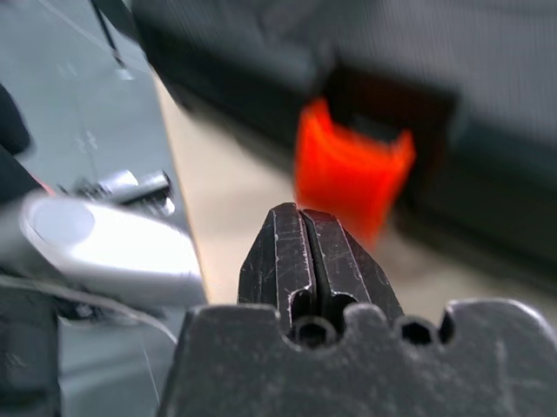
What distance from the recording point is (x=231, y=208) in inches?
6.02

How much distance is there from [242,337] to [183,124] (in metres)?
0.153

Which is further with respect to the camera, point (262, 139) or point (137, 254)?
point (137, 254)

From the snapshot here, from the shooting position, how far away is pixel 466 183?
0.299ft

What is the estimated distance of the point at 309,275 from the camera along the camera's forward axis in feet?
0.211

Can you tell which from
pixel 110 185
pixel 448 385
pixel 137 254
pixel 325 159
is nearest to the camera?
pixel 448 385

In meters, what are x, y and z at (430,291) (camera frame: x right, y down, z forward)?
(0.055, 0.031, 0.123)

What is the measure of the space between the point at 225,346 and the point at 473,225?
0.084 meters

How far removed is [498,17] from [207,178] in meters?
0.124

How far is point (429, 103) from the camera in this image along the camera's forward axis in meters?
0.091

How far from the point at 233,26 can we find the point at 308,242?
0.270 ft

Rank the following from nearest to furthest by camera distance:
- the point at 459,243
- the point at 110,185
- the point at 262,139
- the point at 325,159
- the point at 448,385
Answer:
1. the point at 448,385
2. the point at 325,159
3. the point at 459,243
4. the point at 262,139
5. the point at 110,185

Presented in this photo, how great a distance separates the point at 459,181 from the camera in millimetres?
92

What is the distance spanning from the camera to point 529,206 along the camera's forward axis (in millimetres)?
85

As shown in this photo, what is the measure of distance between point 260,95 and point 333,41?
2.9 centimetres

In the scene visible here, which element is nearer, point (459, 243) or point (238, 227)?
point (459, 243)

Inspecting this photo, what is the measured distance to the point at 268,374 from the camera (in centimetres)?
4.3

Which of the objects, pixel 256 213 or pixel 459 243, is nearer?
pixel 459 243

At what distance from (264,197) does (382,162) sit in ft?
0.249

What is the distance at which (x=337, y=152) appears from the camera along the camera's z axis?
0.285 feet

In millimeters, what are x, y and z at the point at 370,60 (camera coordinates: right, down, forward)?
(26, -41, 97)

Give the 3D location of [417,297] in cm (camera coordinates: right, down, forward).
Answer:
(5.0, 3.3, 12.2)

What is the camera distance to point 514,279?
11.1 centimetres
